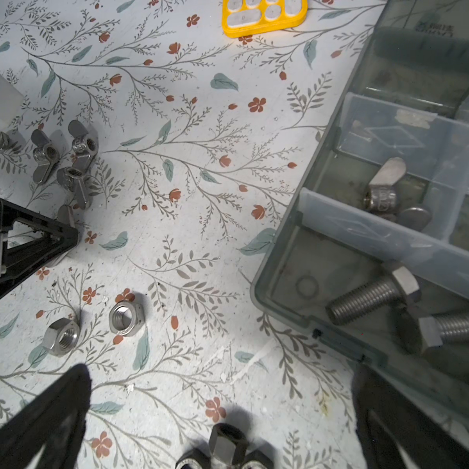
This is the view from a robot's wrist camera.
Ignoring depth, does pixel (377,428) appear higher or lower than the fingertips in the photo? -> lower
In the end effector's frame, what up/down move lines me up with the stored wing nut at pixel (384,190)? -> up 29 mm
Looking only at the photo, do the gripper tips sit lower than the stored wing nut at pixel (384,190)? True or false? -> true
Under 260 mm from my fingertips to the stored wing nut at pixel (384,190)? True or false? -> true
